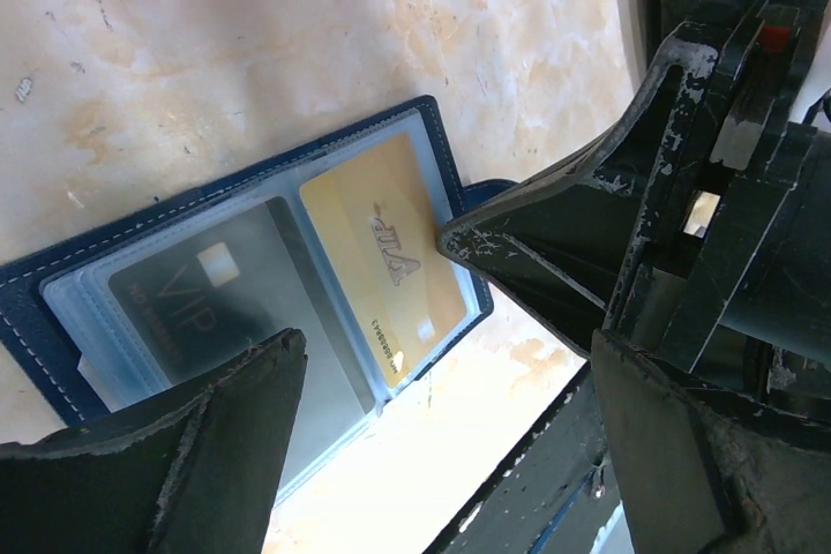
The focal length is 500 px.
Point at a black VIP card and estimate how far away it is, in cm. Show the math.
Pixel: (188, 291)
Edges: (138, 332), (289, 261)
Size in pixels = √((289 - 138)² + (332 - 261)²) = 167 px
Physical size ≈ 4.6 cm
Distance from the camera = focal length × physical size / size in pixels = 500 × 4.6 / 167 = 13.8 cm
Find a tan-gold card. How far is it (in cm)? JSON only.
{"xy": [368, 207], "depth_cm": 17.8}
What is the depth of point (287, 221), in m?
0.16
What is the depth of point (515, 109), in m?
0.25
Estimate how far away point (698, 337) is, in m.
0.13
